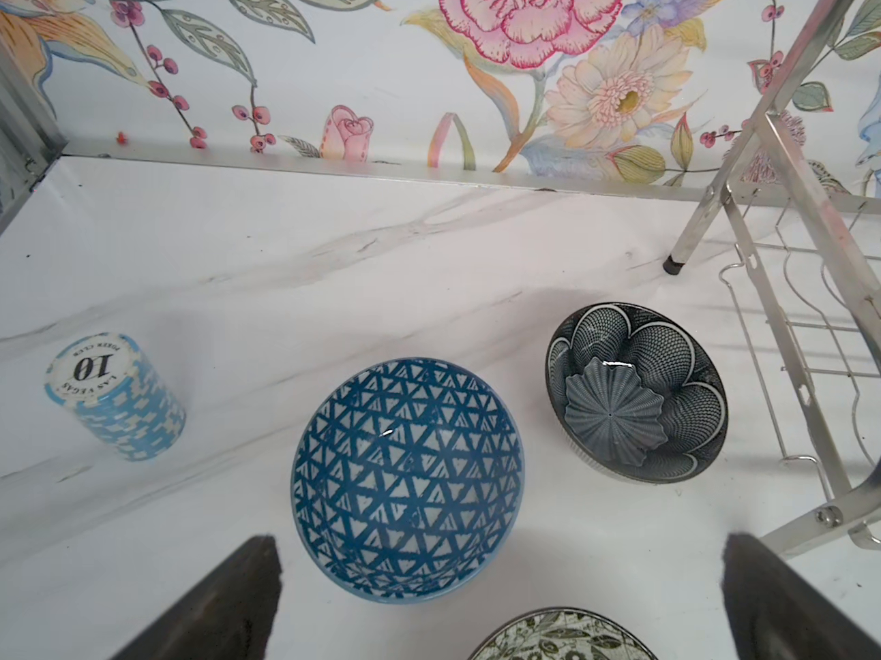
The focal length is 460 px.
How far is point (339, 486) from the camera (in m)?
0.26
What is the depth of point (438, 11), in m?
0.39
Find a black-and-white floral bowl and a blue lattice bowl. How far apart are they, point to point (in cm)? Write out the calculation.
Black-and-white floral bowl: at (638, 397), depth: about 32.7 cm
Blue lattice bowl: at (406, 477), depth: about 28.0 cm
Gap across the image: about 15.9 cm
Depth gap = 32.7 - 28.0 = 4.7 cm
Straight-line distance = sqrt(gap across the image^2 + depth gap^2) = sqrt(15.9^2 + 4.7^2) = 16.6 cm
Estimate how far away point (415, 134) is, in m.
0.47
